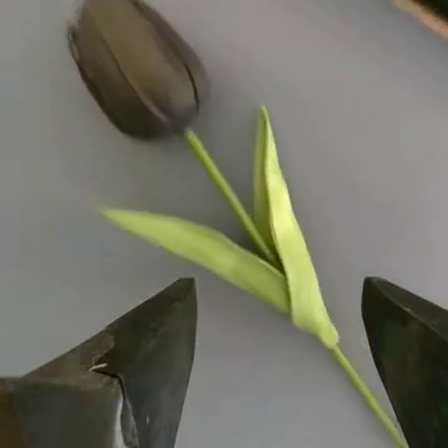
[request] With respect to the gripper, is the dark tulip located on the left or on the right? Answer in JSON.
[reply] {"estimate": "left"}
[request] How much farther forward along the tool axis is the dark tulip than the fingertips? Give it in inches. A rough figure will do. Answer in JSON.
[reply] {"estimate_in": 1}
[request] How far forward, along the gripper's axis, is the leaves from the tips of the jaws? Give it in inches. A rough figure will do. Answer in JSON.
[reply] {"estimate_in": 2}
